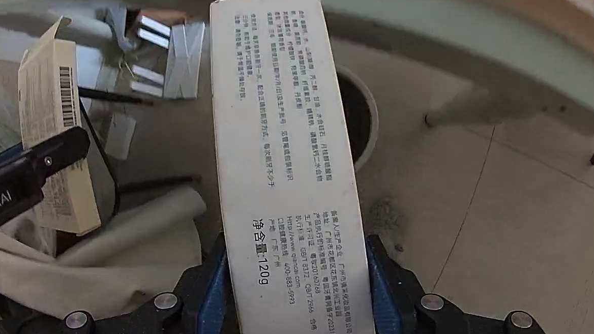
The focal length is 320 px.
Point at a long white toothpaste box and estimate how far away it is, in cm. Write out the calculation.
Location: (290, 191)
Opposite edges: (226, 245), (362, 224)
Size in the image = √((362 - 226)² + (245 - 224)²) = 138 px
Physical size ≈ 4.4 cm
Distance from the camera = focal length × physical size / size in the image = 320 × 4.4 / 138 = 10.2 cm
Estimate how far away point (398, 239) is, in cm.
79.7
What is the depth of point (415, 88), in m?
0.82
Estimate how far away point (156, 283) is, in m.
0.61
